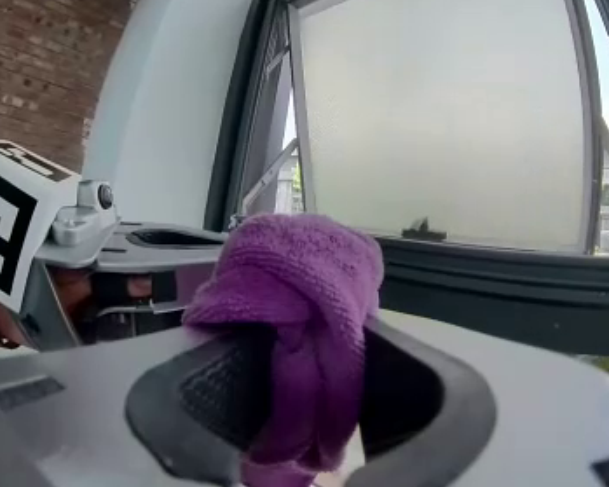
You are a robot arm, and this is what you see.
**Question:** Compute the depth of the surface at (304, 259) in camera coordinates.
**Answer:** 87 mm.

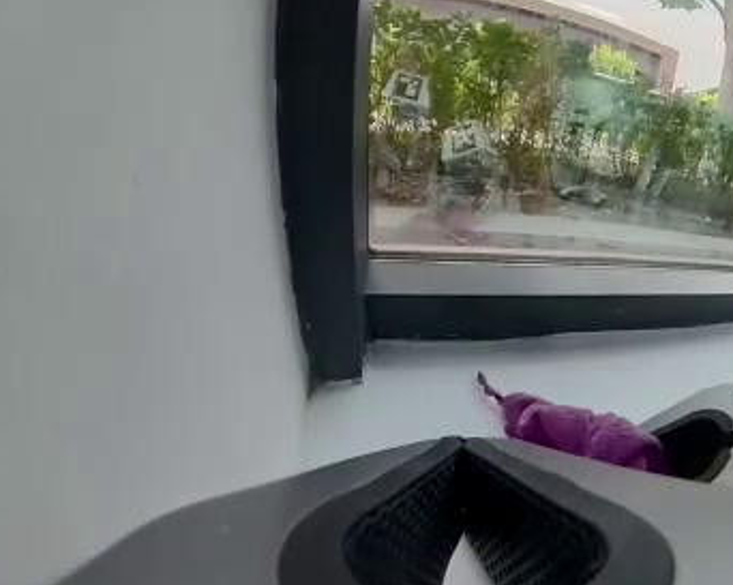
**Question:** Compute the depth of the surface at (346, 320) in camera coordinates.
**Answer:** 246 mm.

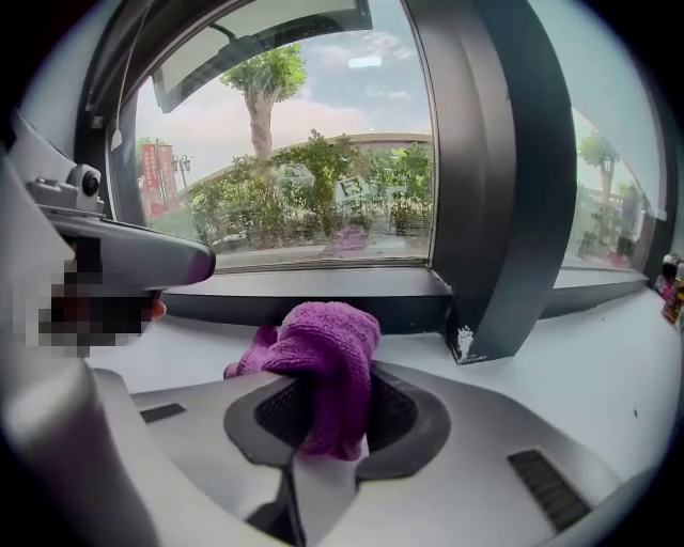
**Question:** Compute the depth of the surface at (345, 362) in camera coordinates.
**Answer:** 74 mm.

